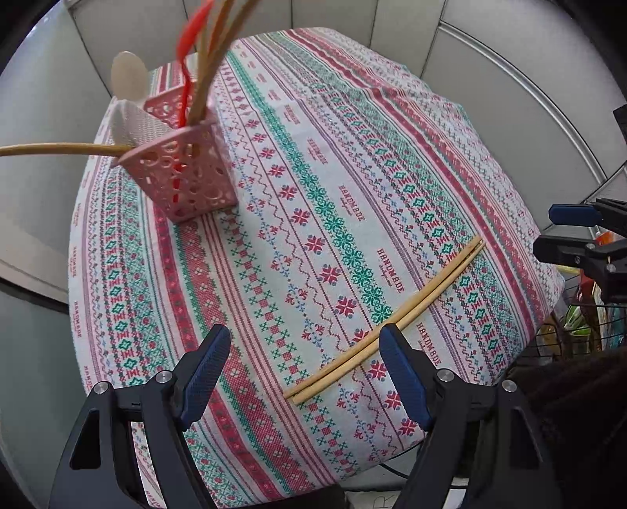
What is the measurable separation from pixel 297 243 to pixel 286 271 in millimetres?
26

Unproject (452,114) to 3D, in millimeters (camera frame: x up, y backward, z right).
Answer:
(240, -276, 234)

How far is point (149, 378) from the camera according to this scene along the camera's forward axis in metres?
0.16

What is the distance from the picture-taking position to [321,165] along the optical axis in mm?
229

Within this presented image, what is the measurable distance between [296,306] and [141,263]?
153mm

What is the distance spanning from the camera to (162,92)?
13.1cm

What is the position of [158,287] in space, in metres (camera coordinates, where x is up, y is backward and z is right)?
(-0.020, -0.184, -0.131)

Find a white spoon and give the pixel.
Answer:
(127,78)

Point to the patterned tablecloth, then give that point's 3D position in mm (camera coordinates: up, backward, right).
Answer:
[353, 157], at (114, -234, 50)

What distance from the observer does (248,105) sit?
0.27 meters

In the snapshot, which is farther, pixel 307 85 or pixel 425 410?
pixel 307 85

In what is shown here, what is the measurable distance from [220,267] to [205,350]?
109 millimetres

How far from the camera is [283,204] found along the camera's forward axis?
0.697 ft

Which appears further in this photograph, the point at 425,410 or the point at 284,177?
the point at 284,177

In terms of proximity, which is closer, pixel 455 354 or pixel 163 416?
pixel 163 416

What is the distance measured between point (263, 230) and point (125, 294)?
14.9 cm

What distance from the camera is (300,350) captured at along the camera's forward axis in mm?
173

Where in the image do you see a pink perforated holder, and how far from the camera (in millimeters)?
[188,172], 150 millimeters

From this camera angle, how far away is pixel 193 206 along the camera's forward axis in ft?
0.63

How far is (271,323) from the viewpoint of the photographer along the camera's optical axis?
180 mm
